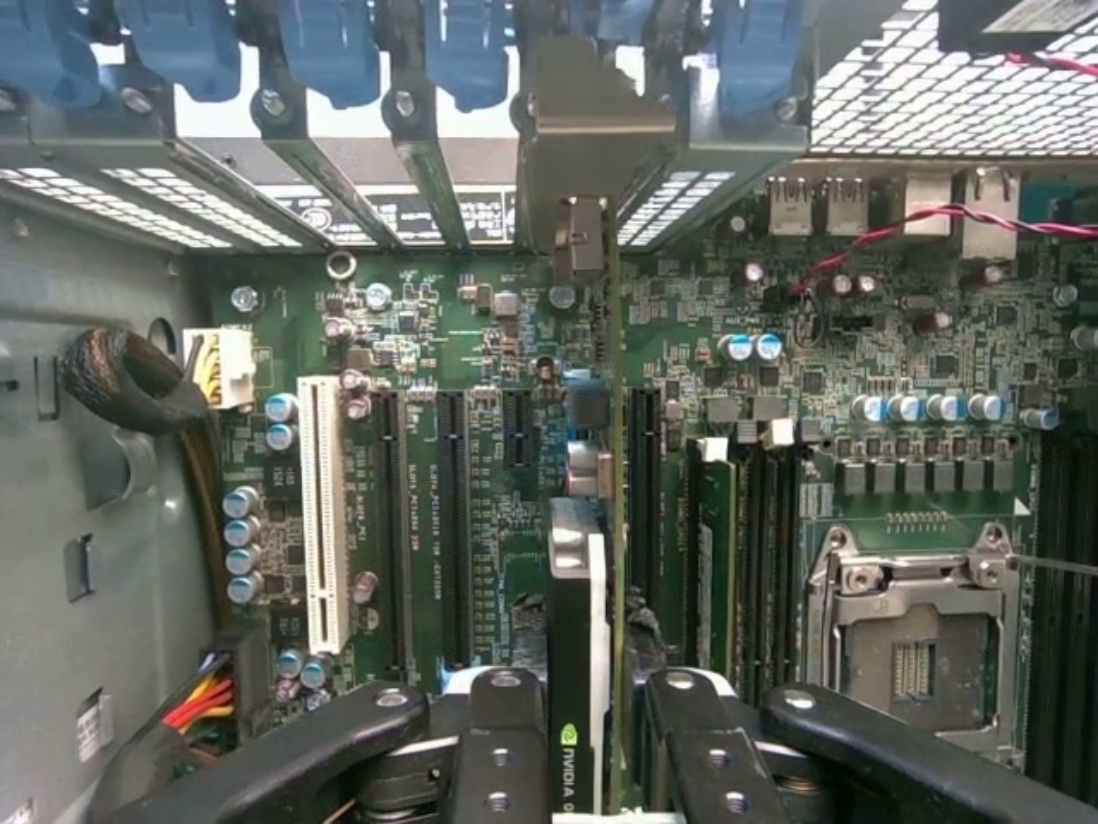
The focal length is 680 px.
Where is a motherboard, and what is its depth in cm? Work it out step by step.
Location: (832, 428)
Edges: (224, 441), (1039, 490)
Span in the image = √((1039 - 224)² + (490 - 441)²) = 816 px
True span ≈ 27.4 cm
Depth = focal length · true span / span in the image = 680 · 27.4 / 816 = 22.8 cm
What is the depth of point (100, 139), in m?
0.104
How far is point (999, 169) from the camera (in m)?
0.192
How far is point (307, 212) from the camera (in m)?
0.162
